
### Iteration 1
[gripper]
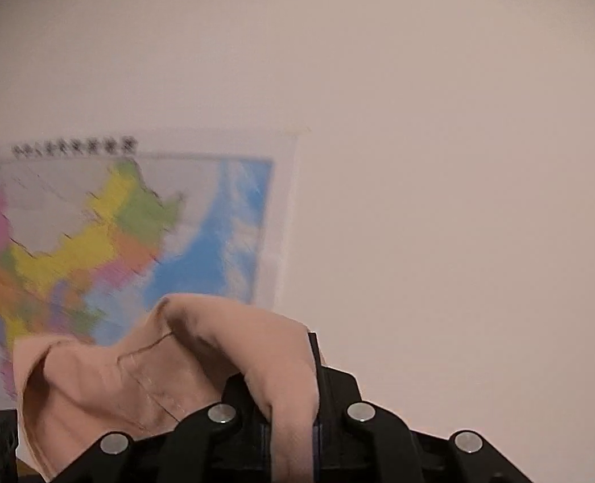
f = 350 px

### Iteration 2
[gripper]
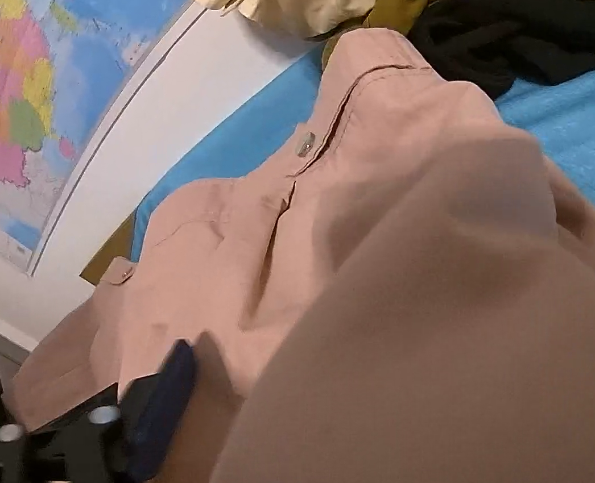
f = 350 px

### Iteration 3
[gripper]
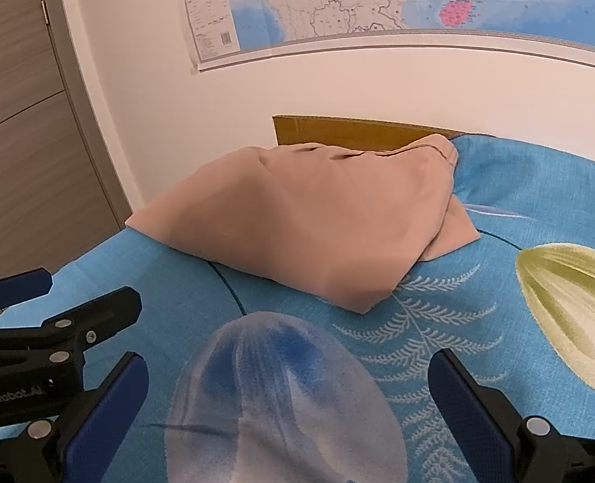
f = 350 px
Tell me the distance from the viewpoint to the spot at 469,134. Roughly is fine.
Depth: 13 inches.
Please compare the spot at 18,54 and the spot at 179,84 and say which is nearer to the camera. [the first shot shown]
Looks like the spot at 179,84.
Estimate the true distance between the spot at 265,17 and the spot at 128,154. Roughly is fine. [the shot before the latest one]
Somewhere around 11 inches.
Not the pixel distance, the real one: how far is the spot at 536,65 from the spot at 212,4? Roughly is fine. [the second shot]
Estimated: 8 inches.
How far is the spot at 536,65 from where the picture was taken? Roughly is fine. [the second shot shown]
I'd estimate 5 inches.
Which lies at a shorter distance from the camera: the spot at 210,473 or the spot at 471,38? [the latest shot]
It looks like the spot at 210,473 is nearer.
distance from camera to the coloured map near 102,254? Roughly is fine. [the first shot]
It's about 21 inches away.
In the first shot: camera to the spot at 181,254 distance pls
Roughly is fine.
Somewhere near 20 inches.
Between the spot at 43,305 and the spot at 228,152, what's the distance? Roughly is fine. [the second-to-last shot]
Around 33 inches.
